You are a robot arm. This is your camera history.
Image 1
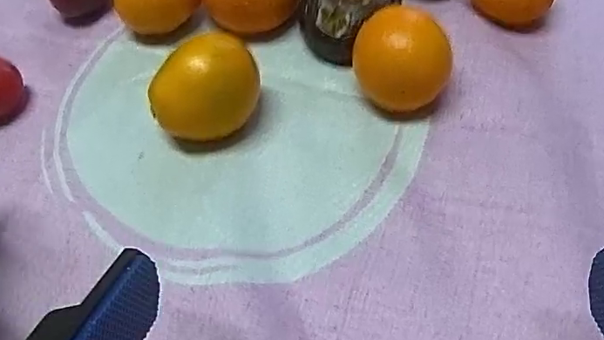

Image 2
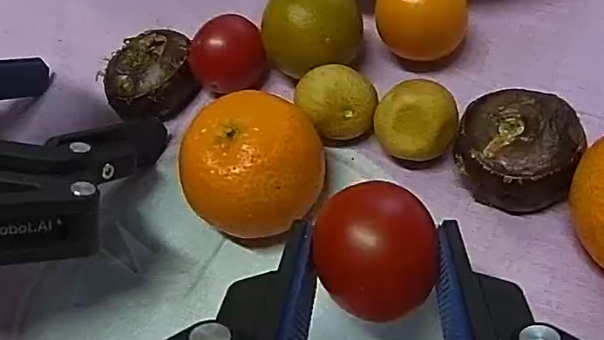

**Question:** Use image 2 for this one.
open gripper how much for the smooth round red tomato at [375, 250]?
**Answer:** 2.6 cm.

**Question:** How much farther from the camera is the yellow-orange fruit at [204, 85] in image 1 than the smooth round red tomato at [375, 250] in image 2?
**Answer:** 6.8 cm.

